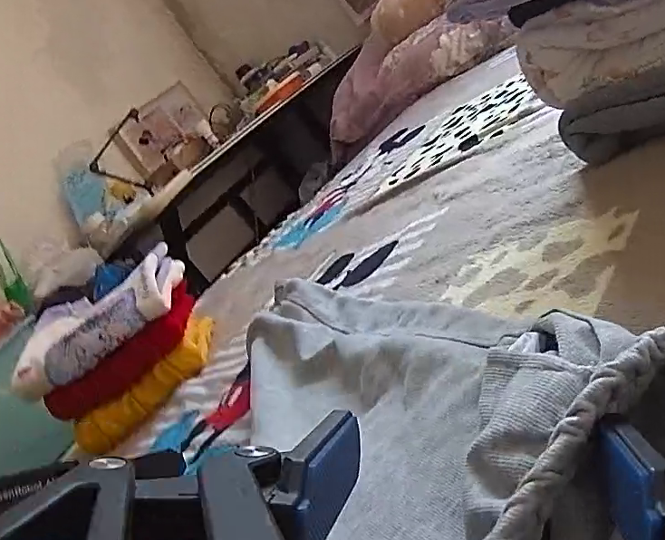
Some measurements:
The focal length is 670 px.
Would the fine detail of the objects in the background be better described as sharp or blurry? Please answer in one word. Blurry
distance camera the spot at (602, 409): Approx. 12.4 cm
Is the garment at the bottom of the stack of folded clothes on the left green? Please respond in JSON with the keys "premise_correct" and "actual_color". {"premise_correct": false, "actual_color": "yellow"}
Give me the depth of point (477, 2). Approx. 41.7 cm
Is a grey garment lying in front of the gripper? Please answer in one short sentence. Yes, a grey garment is lying in front of the gripper.
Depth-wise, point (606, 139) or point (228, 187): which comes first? Point (606, 139)
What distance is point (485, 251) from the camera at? Approx. 44.0 cm
